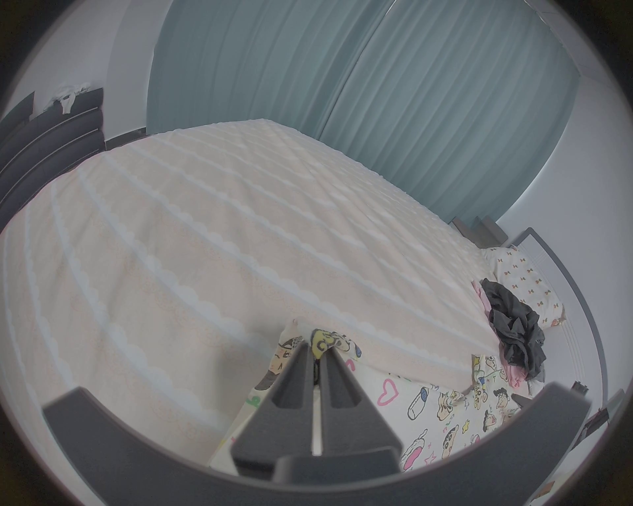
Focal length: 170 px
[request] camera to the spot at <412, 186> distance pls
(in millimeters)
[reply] 1102 millimeters
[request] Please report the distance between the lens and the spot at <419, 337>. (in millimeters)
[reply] 232 millimeters
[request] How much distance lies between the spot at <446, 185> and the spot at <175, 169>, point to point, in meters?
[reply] 1.512 meters
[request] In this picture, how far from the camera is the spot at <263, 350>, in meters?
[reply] 0.144 meters
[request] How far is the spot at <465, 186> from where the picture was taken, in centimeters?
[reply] 99.7 centimeters
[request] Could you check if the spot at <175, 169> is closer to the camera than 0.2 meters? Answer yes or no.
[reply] no
